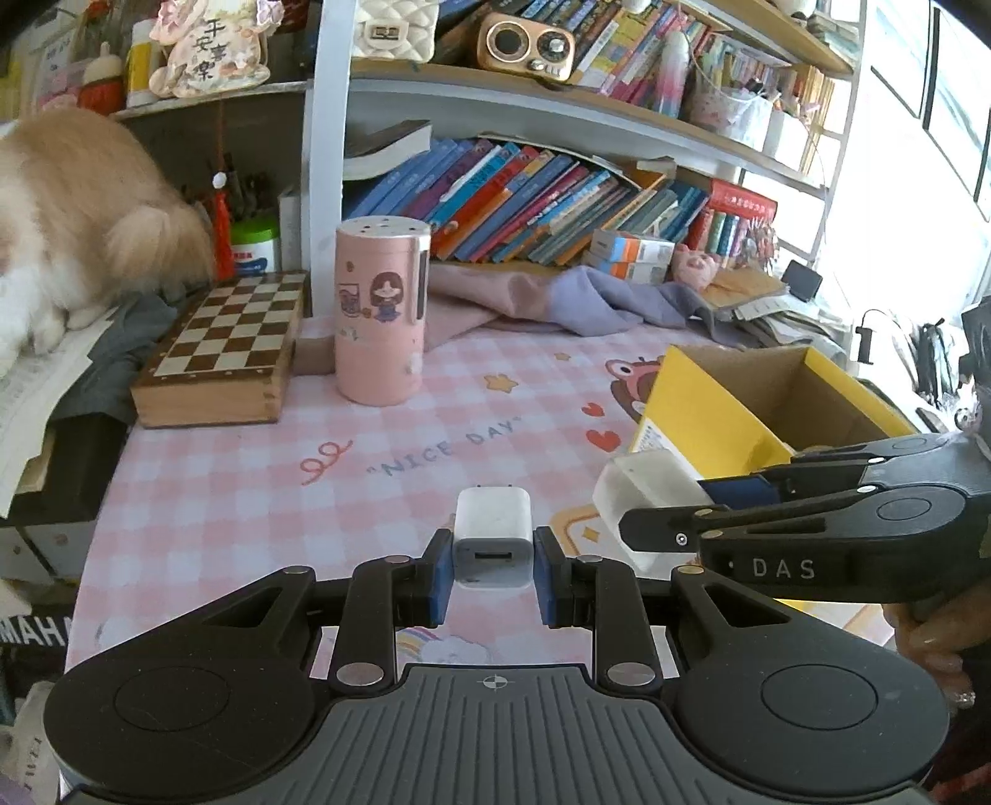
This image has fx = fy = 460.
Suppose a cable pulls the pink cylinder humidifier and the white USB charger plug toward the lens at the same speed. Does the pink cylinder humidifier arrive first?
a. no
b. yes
a. no
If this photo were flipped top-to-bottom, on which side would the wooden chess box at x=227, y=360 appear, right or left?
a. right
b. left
b. left
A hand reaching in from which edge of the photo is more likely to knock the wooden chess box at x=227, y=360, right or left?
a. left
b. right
a. left
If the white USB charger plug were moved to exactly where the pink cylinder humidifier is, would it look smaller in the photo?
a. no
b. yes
b. yes
